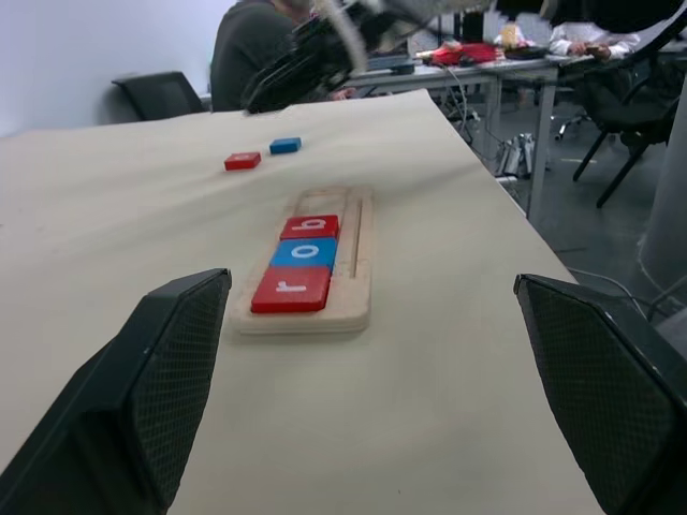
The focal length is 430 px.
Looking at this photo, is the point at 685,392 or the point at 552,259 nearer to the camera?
the point at 685,392

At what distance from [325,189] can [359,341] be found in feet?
0.53

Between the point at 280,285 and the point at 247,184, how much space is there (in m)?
0.19

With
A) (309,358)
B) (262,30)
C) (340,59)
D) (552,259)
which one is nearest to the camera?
(309,358)

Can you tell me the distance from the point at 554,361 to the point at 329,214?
0.20 m

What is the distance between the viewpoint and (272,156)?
43.6 cm

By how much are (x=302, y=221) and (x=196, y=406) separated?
178 mm

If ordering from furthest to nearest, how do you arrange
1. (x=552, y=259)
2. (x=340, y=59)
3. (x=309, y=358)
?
(x=340, y=59), (x=552, y=259), (x=309, y=358)

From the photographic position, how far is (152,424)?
62 mm

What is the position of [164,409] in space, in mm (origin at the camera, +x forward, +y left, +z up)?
(65, 28, -23)

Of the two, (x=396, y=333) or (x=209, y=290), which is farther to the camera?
(x=396, y=333)

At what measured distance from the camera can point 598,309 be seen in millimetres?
72

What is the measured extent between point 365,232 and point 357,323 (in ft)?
0.25

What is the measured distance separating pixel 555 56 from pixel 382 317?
1506 millimetres

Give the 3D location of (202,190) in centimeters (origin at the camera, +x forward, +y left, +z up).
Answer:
(35.3, 11.8, 6.0)

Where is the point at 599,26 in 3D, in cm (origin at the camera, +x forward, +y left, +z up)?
(29.4, -18.1, 16.7)

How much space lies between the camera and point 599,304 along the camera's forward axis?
0.07 meters

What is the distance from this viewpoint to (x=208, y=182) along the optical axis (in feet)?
1.22

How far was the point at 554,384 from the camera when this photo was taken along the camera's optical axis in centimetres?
8.4

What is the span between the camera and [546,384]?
0.09 meters

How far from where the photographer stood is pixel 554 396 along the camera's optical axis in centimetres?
8.5

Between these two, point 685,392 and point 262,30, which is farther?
point 262,30

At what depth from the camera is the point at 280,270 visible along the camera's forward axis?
20.0 cm
